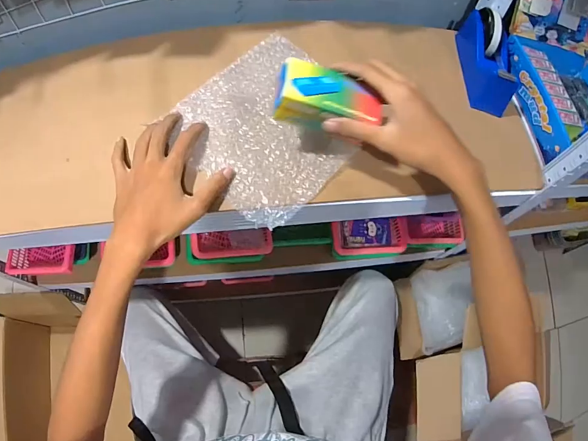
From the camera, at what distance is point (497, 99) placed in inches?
18.40

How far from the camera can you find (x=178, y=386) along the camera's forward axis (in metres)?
0.530

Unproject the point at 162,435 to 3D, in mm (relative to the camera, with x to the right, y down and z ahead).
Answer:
(-190, 333, 487)

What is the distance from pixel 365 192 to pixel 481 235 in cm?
14.5

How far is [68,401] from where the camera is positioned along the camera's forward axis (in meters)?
0.285

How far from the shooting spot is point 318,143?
43.2 cm

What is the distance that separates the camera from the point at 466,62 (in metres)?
0.513

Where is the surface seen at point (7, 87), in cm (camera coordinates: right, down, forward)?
(-42.4, -21.7, 42.7)

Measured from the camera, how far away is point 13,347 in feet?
2.350

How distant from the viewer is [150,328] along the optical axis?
60.3 centimetres

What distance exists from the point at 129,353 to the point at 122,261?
325mm

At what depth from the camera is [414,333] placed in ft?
2.620

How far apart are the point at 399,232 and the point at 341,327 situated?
196mm

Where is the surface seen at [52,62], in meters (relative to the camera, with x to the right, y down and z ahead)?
(-0.356, -0.254, 0.454)

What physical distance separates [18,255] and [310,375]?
0.558 metres

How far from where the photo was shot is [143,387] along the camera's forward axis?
529 millimetres
